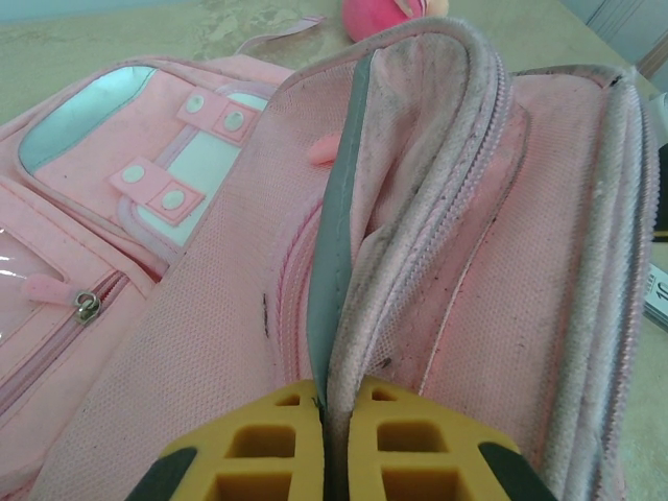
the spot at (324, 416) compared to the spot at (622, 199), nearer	the spot at (324, 416)
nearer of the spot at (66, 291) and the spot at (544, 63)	the spot at (66, 291)
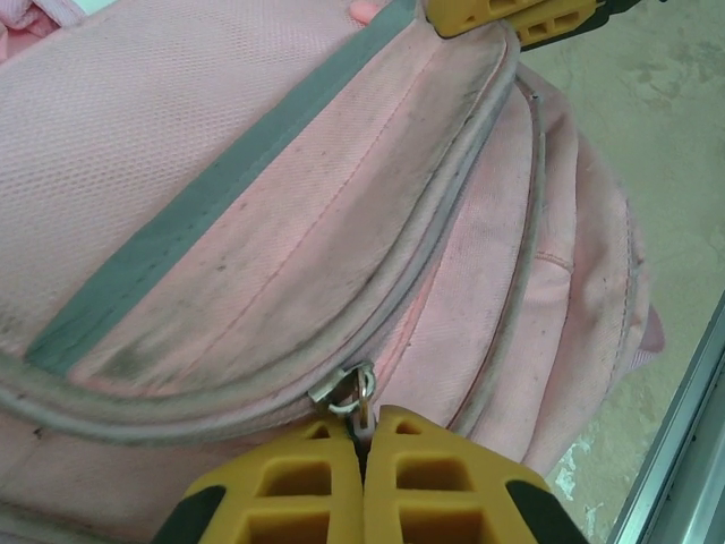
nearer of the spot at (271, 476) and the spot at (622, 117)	the spot at (271, 476)
